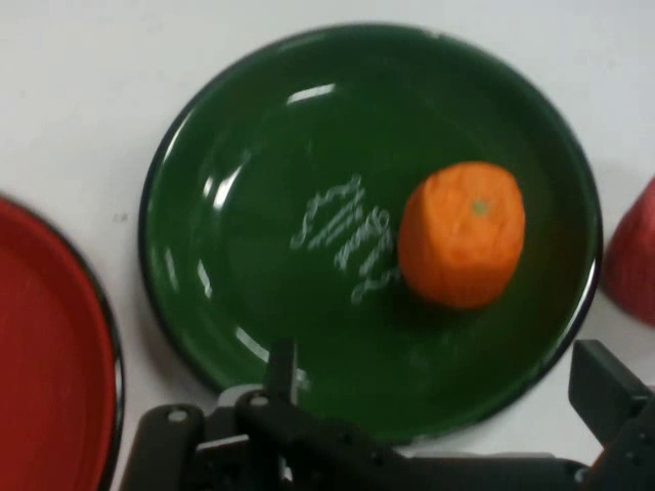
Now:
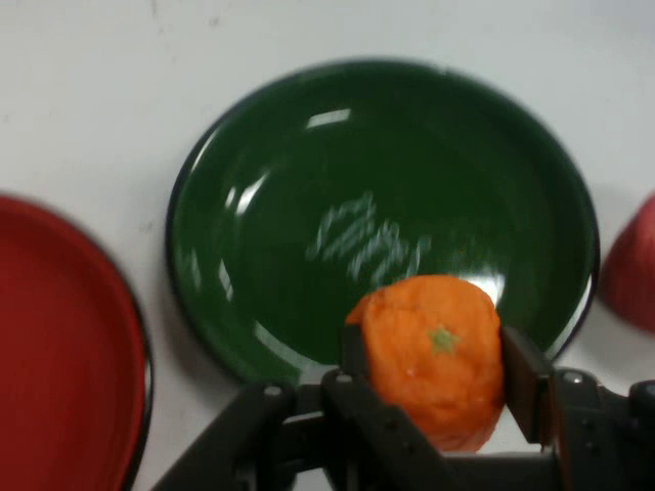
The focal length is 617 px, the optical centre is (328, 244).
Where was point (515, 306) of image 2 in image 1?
[513, 297]
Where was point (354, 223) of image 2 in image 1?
[341, 209]
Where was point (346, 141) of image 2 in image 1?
[332, 120]
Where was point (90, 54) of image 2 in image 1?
[57, 27]
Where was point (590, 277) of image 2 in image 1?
[593, 263]
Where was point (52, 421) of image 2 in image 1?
[24, 427]
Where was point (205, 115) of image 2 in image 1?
[181, 92]
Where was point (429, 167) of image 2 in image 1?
[422, 147]
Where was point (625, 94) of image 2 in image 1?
[633, 63]
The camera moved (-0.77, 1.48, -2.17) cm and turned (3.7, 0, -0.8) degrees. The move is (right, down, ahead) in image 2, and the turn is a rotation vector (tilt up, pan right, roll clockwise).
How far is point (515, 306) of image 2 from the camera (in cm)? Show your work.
Same point in image 1: (513, 297)
Lens distortion: small
Without the rotation = (513, 297) rotated by (-3.7, 0, 0.8) degrees = (513, 340)
Shift in y = 340 - 306 = 34 px
Pixels from centre = 340 - 244 = 96 px
Depth = (focal length * move down - pixels from centre * move ahead) / shift = (617 * 1.48 - 96 * (-2.17)) / 34 = (913.16 - (-208.32)) / 34 = 1121.48 / 34 = 33.0 cm
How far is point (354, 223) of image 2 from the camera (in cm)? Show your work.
Same point in image 1: (341, 209)
Lens distortion: small
Without the rotation = (341, 209) rotated by (-3.7, 0, 0.8) degrees = (341, 249)
Shift in y = 249 - 223 = 26 px
Pixels from centre = 249 - 244 = 5 px
Depth = (focal length * move down - pixels from centre * move ahead) / shift = (617 * 1.48 - 5 * (-2.17)) / 26 = (913.16 - (-10.85)) / 26 = 924.01 / 26 = 35.5 cm
